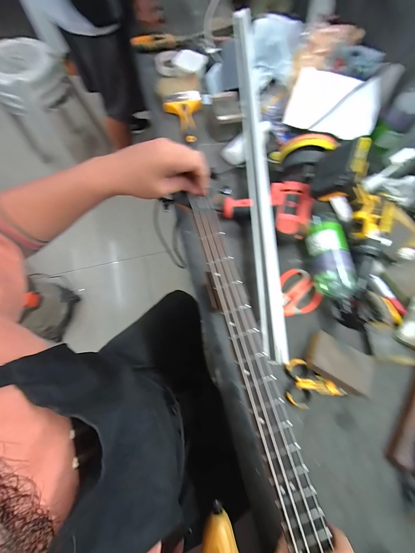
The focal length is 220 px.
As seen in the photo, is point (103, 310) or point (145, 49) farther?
point (103, 310)

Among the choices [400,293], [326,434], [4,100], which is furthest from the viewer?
[4,100]

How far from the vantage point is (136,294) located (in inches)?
53.06

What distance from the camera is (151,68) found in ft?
2.224

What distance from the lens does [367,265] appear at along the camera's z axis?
1.411 feet

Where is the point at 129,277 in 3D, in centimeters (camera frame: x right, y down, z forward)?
(-47.8, 0.4, 132.7)

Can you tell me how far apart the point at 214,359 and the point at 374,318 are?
12.76 inches

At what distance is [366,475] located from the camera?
0.365m

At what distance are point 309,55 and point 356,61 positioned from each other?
0.110m

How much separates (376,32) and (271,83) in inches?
10.41

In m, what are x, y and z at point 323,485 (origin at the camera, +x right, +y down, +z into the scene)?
(0.186, 0.335, 0.346)

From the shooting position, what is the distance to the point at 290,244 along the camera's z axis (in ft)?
1.532

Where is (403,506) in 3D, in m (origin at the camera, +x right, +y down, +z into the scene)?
(0.311, 0.366, 0.343)

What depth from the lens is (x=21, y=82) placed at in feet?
3.473

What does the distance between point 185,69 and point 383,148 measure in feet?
1.943

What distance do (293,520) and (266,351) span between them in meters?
0.207

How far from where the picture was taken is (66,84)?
3.584 feet

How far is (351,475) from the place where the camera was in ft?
1.198

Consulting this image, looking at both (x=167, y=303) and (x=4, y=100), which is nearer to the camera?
(x=167, y=303)

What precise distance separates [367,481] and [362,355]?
0.206 meters

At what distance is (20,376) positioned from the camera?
0.730ft

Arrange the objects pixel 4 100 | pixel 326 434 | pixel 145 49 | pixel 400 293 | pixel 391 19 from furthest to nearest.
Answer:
1. pixel 4 100
2. pixel 145 49
3. pixel 391 19
4. pixel 400 293
5. pixel 326 434

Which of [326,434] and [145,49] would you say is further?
[145,49]
